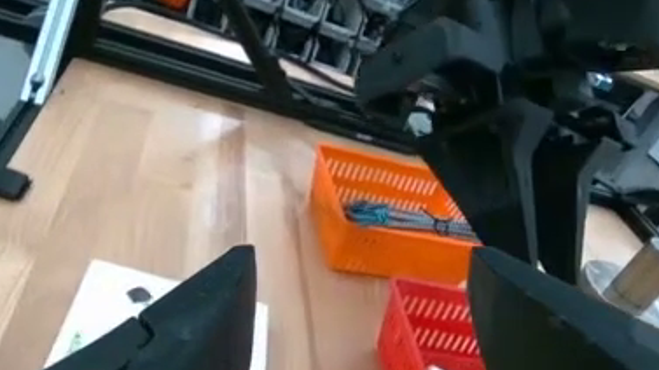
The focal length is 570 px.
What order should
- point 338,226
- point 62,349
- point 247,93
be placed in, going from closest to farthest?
1. point 62,349
2. point 338,226
3. point 247,93

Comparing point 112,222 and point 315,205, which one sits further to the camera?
point 315,205

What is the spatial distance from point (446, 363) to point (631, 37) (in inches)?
10.32

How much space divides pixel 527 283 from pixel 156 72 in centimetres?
55.6

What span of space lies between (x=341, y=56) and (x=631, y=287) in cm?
182.8

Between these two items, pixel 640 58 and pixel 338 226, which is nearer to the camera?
pixel 640 58

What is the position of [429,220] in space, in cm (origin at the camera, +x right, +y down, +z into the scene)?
(8.1, 2.9, 46.9)

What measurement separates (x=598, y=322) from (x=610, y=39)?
0.204m

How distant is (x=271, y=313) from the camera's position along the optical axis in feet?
1.264

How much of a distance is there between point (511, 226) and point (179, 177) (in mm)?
300

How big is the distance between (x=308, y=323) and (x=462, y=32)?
0.242m

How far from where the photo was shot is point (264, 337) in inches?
13.66

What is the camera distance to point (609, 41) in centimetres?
24.2

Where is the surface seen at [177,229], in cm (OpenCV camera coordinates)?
(-11.3, 3.3, 41.7)

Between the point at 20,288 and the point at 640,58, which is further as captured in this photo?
the point at 20,288

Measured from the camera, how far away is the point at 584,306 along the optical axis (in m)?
0.079

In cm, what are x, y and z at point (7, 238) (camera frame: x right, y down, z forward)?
(-20.2, 3.4, 34.7)

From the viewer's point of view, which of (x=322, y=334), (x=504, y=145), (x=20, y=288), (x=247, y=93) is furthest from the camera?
(x=247, y=93)

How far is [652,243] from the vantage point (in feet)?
1.807

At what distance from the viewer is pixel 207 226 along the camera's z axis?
0.433m

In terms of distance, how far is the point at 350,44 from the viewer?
2223 millimetres

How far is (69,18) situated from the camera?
0.501 meters

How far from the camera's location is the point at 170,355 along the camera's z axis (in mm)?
64
